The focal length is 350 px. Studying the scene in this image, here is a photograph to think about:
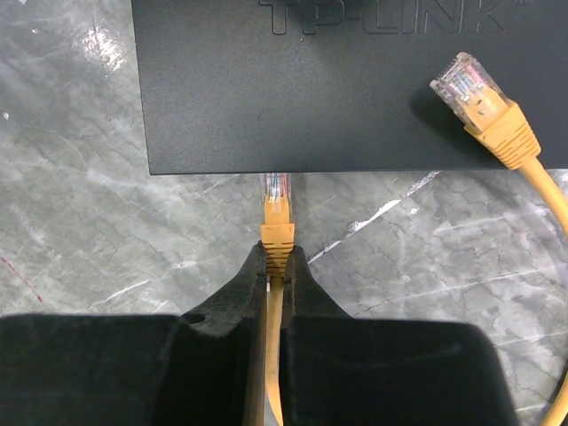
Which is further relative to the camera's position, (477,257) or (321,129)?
(477,257)

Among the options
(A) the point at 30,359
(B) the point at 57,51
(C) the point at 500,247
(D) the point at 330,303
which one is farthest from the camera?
(C) the point at 500,247

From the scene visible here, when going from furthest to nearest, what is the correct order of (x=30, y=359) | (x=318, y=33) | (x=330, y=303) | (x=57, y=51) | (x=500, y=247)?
1. (x=500, y=247)
2. (x=57, y=51)
3. (x=318, y=33)
4. (x=330, y=303)
5. (x=30, y=359)

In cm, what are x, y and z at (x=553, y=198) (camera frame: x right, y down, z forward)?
(9.7, -0.5, 12.7)

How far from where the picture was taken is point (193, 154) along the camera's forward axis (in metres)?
0.120

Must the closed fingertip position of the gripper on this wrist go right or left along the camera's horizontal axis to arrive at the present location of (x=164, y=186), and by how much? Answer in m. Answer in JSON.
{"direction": "left", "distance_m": 0.048}

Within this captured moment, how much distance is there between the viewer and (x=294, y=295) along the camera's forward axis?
0.091 meters

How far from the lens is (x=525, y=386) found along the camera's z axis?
17.2cm

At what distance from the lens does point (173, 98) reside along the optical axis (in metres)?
0.116

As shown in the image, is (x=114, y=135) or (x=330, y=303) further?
(x=114, y=135)

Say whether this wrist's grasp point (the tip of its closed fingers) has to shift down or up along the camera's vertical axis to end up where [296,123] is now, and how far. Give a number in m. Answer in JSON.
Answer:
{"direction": "up", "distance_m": 0.048}

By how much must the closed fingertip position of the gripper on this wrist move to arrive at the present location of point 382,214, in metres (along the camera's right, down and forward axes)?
(0.045, -0.017, 0.001)

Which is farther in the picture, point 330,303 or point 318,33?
point 318,33

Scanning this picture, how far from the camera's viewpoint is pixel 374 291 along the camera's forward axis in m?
0.159

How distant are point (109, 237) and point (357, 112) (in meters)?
0.117

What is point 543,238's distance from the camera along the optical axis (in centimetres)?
15.4

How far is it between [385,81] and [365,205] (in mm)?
54

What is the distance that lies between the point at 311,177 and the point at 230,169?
0.039 metres

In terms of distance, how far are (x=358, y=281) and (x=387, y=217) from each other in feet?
0.104

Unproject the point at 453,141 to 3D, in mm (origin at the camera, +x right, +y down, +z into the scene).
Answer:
(54, -23, 116)

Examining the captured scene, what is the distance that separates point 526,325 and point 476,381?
169 millimetres

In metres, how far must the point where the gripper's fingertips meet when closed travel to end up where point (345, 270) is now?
0.032

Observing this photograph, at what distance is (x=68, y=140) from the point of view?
143 millimetres

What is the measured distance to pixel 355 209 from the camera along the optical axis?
15.0cm

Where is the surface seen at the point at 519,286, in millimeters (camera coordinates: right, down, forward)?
(105, 35, 159)

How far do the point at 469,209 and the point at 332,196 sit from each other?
2.35 inches

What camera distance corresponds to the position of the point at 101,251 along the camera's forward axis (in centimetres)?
15.4
